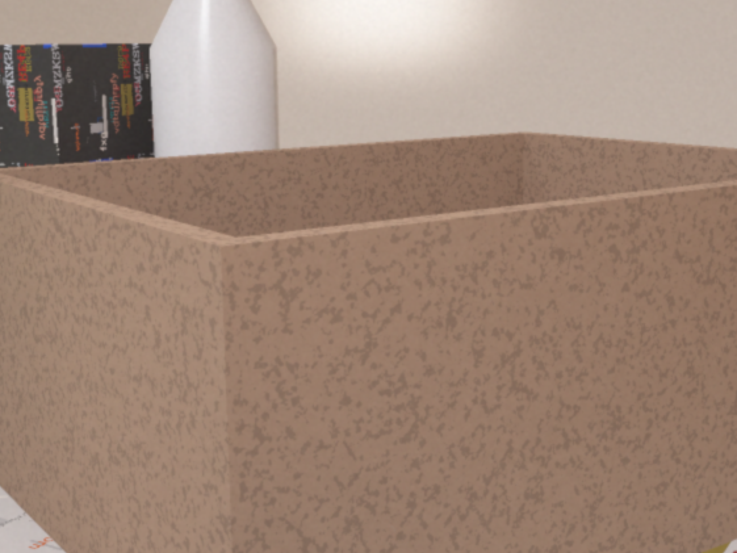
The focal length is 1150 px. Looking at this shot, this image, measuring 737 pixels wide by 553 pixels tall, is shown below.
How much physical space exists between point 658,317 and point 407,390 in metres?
0.133

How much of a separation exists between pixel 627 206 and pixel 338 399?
0.152m

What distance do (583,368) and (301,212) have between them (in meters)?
0.292

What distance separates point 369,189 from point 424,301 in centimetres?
33.6

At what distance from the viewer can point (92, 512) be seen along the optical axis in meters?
0.503

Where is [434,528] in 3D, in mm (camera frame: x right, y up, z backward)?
(25, -96, -439)

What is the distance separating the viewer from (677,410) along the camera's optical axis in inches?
20.06

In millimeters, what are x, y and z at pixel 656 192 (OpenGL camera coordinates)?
(122, 36, -487)

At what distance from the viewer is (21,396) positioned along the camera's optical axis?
0.571 m

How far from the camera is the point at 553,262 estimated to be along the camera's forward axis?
0.453m

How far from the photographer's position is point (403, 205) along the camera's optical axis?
30.15 inches

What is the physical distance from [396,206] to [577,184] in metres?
0.125

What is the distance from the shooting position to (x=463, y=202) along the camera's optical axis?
0.794 metres

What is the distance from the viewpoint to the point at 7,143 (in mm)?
778

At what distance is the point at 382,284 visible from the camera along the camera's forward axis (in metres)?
0.407

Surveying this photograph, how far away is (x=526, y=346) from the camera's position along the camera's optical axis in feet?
1.482

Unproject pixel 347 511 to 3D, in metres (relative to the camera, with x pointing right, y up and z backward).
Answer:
(-0.008, -0.085, -0.414)
